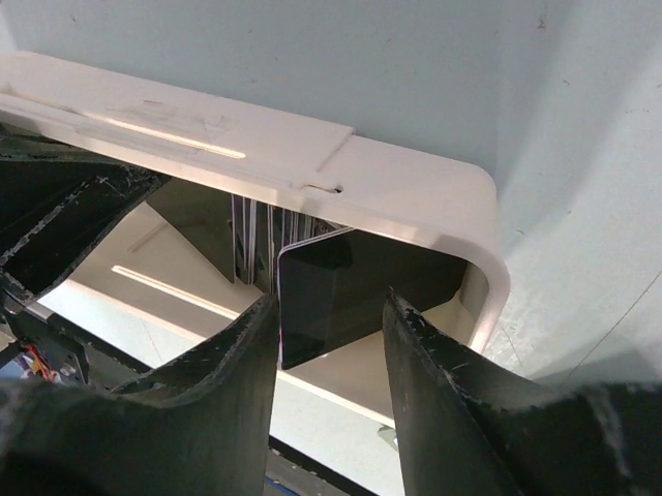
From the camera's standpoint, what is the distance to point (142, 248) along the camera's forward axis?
0.239 m

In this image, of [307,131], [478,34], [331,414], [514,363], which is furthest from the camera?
[331,414]

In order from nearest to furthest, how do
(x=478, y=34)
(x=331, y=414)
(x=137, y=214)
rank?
(x=478, y=34)
(x=137, y=214)
(x=331, y=414)

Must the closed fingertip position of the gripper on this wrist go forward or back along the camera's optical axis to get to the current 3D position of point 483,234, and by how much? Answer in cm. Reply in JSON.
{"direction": "back", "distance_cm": 2.8}

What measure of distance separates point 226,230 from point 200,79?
68 millimetres

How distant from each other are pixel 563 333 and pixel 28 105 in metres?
0.237

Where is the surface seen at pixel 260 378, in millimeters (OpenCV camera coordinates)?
(-17, 31, 105)

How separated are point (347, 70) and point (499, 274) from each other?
97mm

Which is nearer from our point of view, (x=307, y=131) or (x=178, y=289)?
(x=307, y=131)

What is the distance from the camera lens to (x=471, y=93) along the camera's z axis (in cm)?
15.4

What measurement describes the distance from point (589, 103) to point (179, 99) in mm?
154

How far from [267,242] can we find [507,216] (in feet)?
0.321

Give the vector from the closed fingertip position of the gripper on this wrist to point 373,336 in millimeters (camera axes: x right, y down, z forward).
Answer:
(19, 21, 48)

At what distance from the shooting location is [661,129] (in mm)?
137

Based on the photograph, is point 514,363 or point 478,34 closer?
point 478,34

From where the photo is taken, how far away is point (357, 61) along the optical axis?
0.537 ft

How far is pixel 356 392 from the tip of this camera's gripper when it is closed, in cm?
5.3

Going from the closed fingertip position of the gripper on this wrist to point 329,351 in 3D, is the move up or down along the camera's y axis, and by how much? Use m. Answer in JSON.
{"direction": "down", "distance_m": 0.025}

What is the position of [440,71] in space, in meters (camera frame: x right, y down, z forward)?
(0.038, -0.061, 0.154)

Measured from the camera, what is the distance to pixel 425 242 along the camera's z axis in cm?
12.0

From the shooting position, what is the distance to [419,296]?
179 mm

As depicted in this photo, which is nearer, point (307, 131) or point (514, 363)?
point (307, 131)

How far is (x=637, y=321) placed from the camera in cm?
17.6

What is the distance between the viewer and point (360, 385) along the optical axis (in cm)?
18.3

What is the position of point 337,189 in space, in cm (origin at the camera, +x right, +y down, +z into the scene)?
(0.2, -1.8, 13.6)

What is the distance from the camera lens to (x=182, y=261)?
0.232 meters

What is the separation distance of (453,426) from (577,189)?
127 mm
